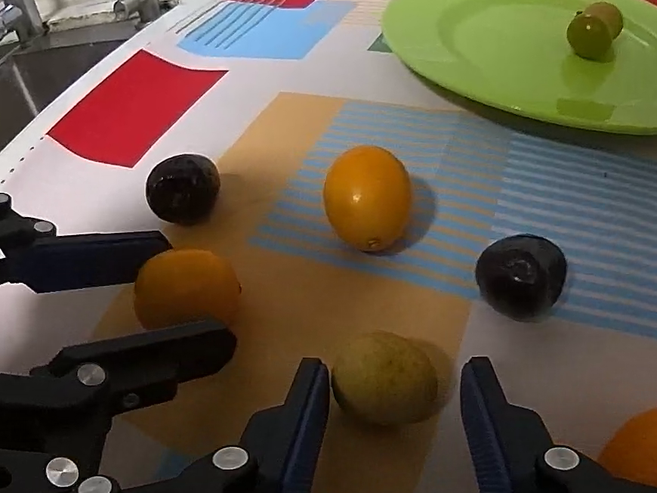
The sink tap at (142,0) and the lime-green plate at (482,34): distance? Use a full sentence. A string stretched from the sink tap at (142,0) to the lime-green plate at (482,34) would measure 35.0 centimetres.
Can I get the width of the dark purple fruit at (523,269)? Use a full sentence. The estimated width of the dark purple fruit at (523,269) is 2.7 centimetres.
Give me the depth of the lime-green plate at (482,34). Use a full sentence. The distance between the lens and the lime-green plate at (482,34) is 27.0 centimetres.
